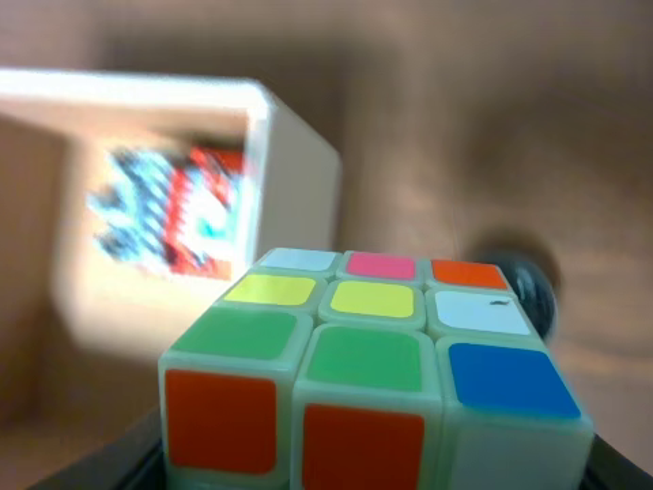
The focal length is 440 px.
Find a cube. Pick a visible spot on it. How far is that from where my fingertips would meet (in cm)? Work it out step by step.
Where the fingertips would meet: at (359, 405), depth ≈ 9.5 cm
Cube: at (366, 394), depth ≈ 5.8 cm
Ahead = object depth − fingertip depth = 5.8 − 9.5 = -3.7 cm
Right of the fingertips ≈ 0.1 cm
Down from the fingertips ≈ -1.5 cm
Distance = √(ahead² + right² + down²) = √((-3.7)² + 0.1² + (-1.5)²) = 4.0 cm
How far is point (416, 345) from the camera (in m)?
0.07
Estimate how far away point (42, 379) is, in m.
0.28
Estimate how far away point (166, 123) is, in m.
0.21
